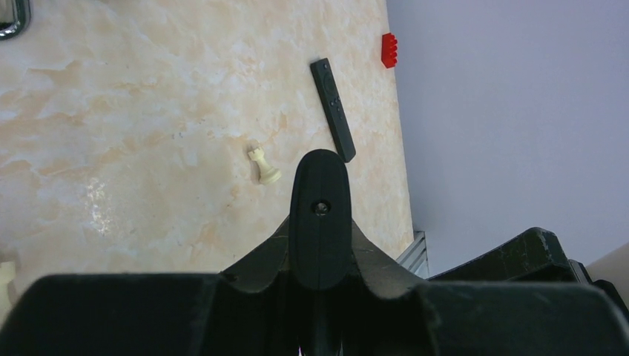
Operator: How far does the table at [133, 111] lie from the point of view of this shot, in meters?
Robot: Along the camera's viewing axis, the table at [133, 111] is 0.232 meters out.
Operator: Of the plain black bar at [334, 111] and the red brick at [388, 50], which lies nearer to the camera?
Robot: Comparing how far the plain black bar at [334, 111] and the red brick at [388, 50] are from the camera, the nearer is the plain black bar.
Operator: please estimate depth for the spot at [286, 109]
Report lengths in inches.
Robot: The spot at [286, 109] sits 15.2 inches from the camera.
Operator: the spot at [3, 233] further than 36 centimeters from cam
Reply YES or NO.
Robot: NO
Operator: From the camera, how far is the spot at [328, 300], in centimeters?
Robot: The spot at [328, 300] lies at roughly 8.0 centimeters from the camera.
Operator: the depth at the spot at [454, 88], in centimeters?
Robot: From where the picture was taken, the spot at [454, 88] is about 71.9 centimeters away.
